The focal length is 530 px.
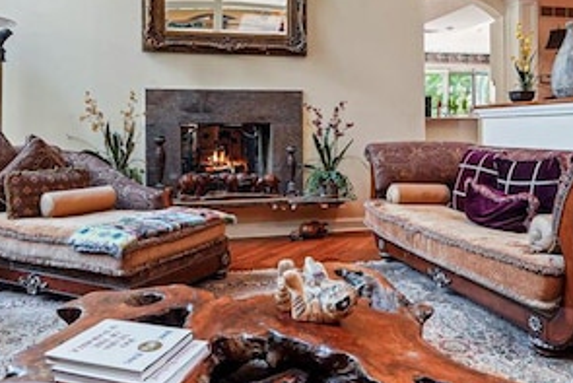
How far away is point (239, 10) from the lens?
467 centimetres

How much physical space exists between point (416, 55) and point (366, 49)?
0.53 meters

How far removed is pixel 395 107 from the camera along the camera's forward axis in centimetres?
517

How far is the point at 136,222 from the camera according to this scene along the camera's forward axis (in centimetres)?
306

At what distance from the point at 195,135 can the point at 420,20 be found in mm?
2478

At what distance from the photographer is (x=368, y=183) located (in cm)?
520

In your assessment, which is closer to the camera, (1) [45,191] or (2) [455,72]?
(1) [45,191]

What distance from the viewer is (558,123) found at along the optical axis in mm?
3542

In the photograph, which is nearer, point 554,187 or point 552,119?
point 554,187

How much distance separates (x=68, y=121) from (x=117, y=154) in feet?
1.68

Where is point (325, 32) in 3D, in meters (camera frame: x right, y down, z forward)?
(0.37, -1.55, 4.93)

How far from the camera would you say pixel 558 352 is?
7.87 ft

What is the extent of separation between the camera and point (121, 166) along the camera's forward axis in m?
4.51

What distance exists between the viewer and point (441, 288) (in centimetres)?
325

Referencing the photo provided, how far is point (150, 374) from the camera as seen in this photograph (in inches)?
51.6

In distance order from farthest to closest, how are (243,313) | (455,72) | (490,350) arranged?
(455,72), (490,350), (243,313)

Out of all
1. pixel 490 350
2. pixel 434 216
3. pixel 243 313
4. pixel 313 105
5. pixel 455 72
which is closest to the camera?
pixel 243 313

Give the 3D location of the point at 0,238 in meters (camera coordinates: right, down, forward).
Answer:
(-1.64, 0.24, 3.13)

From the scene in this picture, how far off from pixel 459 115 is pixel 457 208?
8.45 ft

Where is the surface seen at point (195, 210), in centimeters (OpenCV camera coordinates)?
(-59, 10, 350)

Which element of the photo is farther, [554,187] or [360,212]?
[360,212]

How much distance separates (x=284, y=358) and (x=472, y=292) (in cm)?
141

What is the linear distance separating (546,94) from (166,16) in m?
4.34
